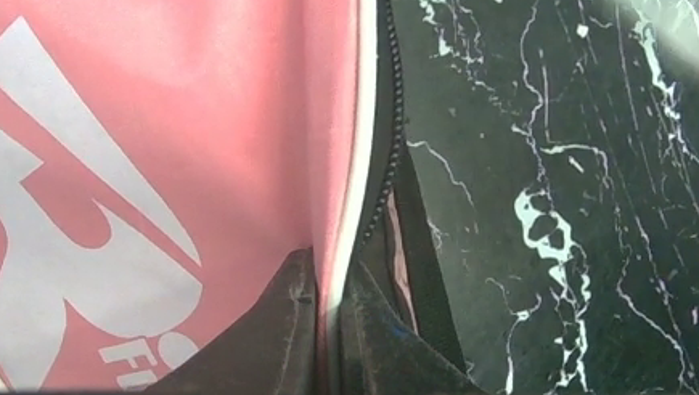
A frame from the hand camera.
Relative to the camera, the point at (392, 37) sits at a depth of thirty centimetres.
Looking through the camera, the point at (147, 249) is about twenty-six centimetres away.
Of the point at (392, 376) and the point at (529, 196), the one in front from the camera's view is the point at (392, 376).
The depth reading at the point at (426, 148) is thirty-one centimetres.
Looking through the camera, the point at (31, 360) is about twenty-six centimetres away.
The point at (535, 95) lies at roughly thirty-three centimetres from the camera.
